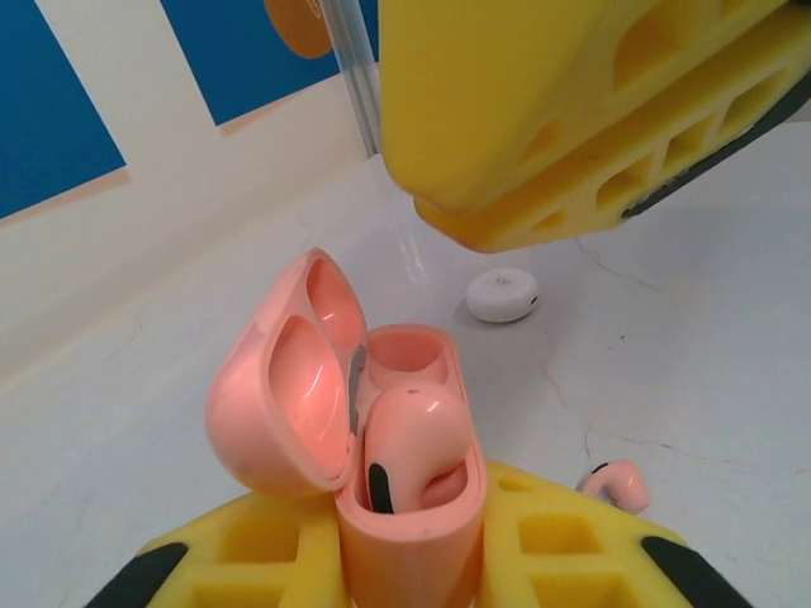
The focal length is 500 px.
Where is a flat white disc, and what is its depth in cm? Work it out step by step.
Pixel: (503, 297)
Edges: (465, 295), (537, 295)
Size in pixels = 537 - 465 = 72 px
Real size ~ 4.8 cm
Distance from the camera = focal length * real size / size in pixels = 500 * 4.8 / 72 = 33.3 cm
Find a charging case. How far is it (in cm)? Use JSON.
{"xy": [408, 532], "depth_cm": 6.6}
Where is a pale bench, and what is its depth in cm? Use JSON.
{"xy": [684, 355], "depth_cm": 26.9}
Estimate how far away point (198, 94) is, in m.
0.593
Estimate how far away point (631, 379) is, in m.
0.265
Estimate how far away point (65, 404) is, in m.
0.396
